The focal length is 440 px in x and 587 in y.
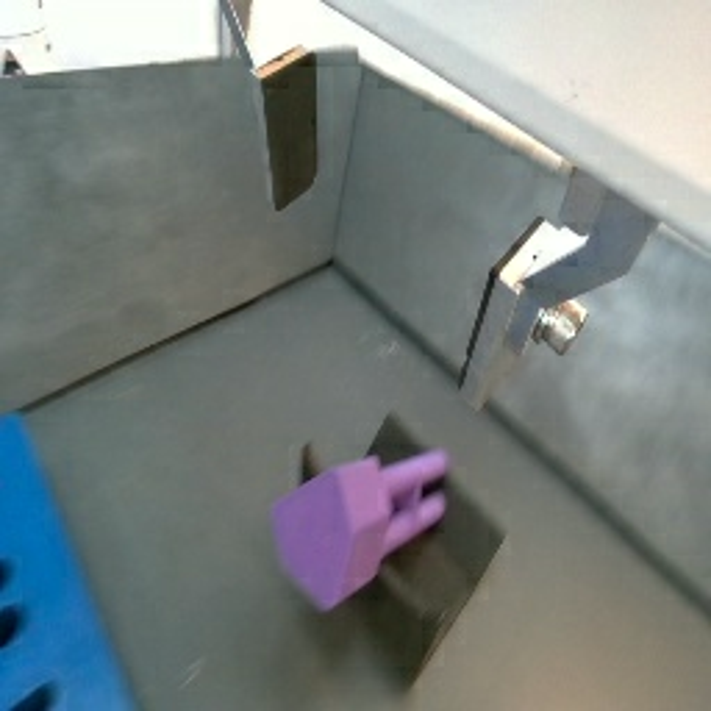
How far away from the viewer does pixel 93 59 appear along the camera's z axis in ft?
2.79

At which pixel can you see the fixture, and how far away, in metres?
[445,581], 0.330 metres

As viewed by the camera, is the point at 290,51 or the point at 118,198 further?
the point at 118,198

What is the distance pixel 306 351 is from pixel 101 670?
293 millimetres

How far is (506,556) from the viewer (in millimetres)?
359

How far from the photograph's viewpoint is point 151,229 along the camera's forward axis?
0.44 m

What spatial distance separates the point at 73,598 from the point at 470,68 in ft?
0.92

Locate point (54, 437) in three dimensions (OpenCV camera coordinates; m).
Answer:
(-0.247, 0.050, 0.363)

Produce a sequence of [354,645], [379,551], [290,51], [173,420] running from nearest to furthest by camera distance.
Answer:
1. [290,51]
2. [379,551]
3. [354,645]
4. [173,420]

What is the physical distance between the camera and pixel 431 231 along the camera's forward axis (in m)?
0.52

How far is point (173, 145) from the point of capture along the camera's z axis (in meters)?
0.46

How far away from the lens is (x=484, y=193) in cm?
50.4

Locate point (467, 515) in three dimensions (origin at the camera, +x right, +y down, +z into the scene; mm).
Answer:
(94, 92, 340)

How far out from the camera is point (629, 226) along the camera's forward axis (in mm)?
86

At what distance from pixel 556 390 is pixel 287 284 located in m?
0.32

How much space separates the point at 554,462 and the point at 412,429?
139mm

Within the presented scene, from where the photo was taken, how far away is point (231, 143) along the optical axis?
19.48 inches
